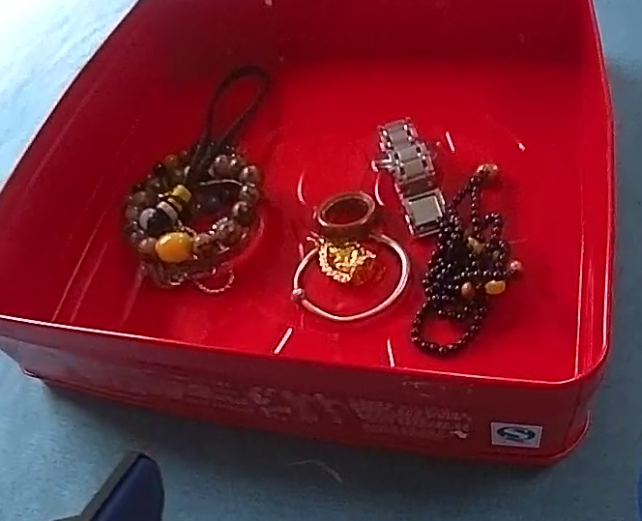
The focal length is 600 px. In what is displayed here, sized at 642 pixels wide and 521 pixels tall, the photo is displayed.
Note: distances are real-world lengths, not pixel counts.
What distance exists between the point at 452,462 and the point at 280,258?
118 mm

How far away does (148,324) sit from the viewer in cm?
26.2

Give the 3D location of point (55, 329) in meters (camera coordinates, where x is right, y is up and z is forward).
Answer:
(-0.089, -0.022, 0.185)

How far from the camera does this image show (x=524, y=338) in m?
0.209

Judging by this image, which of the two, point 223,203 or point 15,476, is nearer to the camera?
point 15,476

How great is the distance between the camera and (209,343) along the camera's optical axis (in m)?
0.247

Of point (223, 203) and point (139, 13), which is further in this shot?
point (139, 13)

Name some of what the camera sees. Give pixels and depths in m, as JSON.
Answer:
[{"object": "red tin", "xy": [303, 399], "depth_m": 0.173}]

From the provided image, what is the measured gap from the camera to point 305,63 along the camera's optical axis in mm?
346

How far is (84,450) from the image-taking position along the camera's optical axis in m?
0.233

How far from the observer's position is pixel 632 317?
201 millimetres

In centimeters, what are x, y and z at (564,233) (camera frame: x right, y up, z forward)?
(10.0, 1.2, 23.1)

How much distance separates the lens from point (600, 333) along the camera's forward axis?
0.455ft

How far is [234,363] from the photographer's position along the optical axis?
0.536ft

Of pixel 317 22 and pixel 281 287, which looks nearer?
pixel 281 287

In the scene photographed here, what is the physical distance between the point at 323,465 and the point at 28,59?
468 mm

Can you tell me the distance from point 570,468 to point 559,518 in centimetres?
1.8

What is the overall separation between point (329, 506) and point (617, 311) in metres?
0.129
